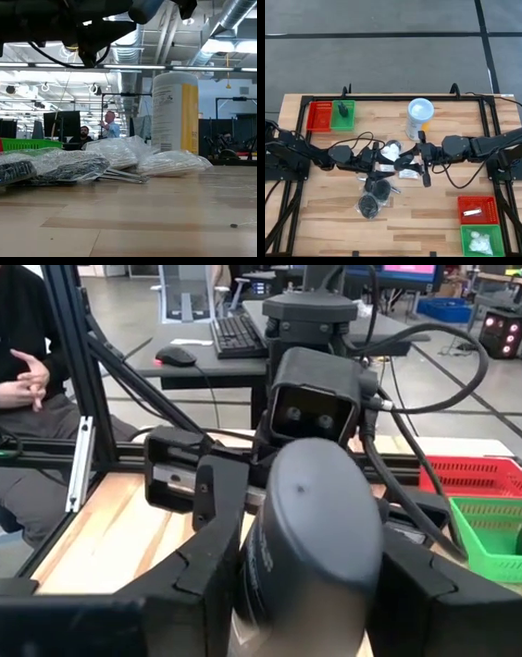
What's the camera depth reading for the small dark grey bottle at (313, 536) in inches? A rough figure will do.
3 in.
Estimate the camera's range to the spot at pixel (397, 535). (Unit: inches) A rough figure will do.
3 in.
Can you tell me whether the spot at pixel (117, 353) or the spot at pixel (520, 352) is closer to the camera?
The spot at pixel (117, 353).
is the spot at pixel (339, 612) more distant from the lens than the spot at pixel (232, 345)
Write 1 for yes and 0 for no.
0
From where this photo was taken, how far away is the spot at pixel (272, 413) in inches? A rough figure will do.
8 in.
